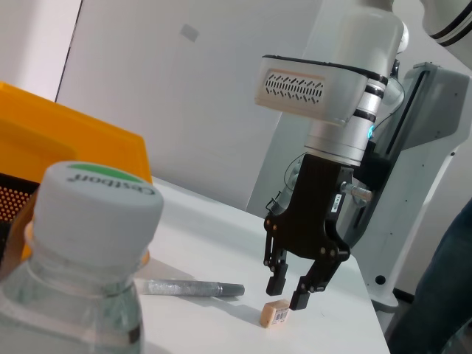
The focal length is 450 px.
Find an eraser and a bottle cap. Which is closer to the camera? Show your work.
Eraser: at (275, 313), depth ≈ 43.5 cm
Bottle cap: at (96, 203), depth ≈ 10.7 cm
Comparison: 10.7 < 43.5
Answer: bottle cap
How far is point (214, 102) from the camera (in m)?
0.817
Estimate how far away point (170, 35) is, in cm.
79.8
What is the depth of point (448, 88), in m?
1.821
